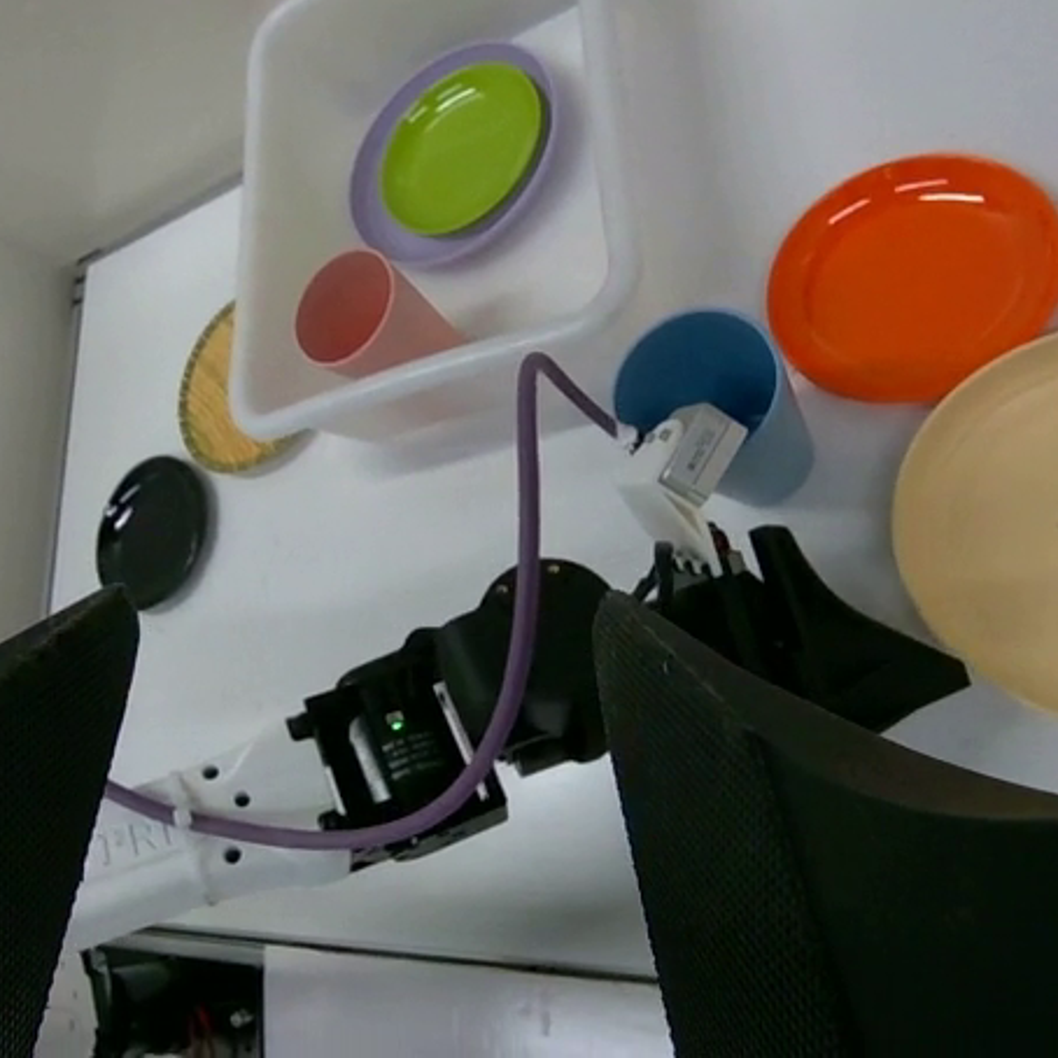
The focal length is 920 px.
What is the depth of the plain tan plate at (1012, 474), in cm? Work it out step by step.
True size ≈ 17.0 cm
Edge pixels: (1007, 355), (1007, 690)
Apparent size = 690 - 355 = 335 px
Depth = focal length · true size / apparent size = 920 · 17.0 / 335 = 46.7 cm
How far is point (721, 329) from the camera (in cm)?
46.7
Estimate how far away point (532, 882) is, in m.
0.573
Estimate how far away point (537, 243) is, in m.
0.691
